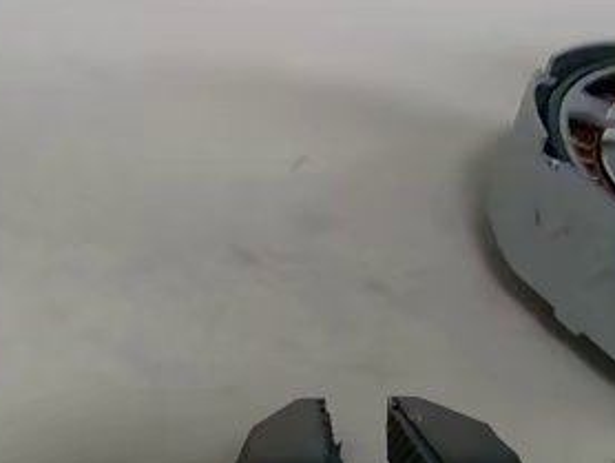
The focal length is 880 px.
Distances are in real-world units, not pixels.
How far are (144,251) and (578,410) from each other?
7.6cm

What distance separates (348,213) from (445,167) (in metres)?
0.031

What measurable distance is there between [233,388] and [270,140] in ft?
0.221

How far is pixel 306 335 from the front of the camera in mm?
139

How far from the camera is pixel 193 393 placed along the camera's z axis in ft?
0.409

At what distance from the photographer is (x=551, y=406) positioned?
0.454 ft

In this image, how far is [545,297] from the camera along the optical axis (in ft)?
0.501

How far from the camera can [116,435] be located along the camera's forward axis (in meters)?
0.116

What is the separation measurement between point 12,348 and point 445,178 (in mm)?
97

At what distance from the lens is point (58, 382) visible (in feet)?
0.400

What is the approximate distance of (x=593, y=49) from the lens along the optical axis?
0.179 metres

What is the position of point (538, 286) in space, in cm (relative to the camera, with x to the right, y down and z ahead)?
(4.0, 1.0, 15.3)

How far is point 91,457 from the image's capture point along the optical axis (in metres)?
0.112

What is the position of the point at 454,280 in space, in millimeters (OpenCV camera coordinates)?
(27, 9, 159)

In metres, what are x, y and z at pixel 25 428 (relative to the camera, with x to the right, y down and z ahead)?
(-0.038, 0.026, 0.114)

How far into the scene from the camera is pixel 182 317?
0.448 ft

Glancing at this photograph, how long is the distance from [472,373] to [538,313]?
2.4cm

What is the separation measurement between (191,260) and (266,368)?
2.7 centimetres
